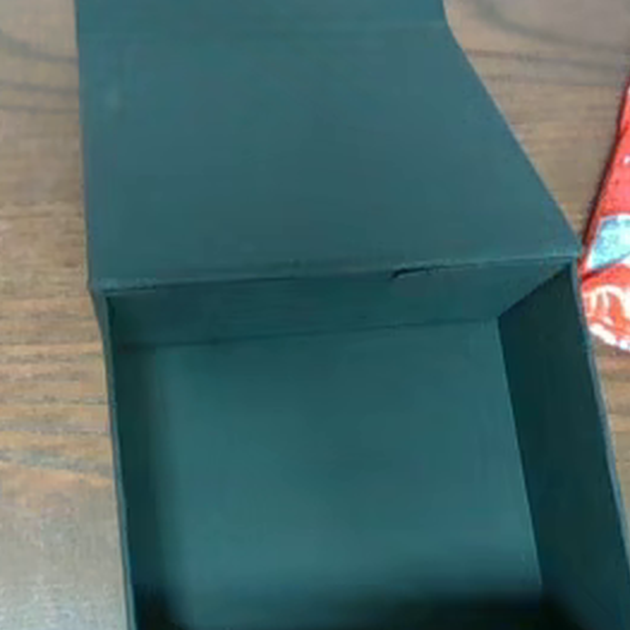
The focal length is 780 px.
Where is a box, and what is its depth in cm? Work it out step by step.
Position in the image: (384, 590)
Opposite edges: (111, 379), (586, 334)
Size in the image = √((586 - 111)² + (379 - 334)²) = 477 px
Real size ≈ 21.2 cm
Depth = focal length · real size / size in the image = 780 · 21.2 / 477 = 34.7 cm
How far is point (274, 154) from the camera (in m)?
0.347
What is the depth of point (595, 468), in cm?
32.0
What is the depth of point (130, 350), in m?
0.375
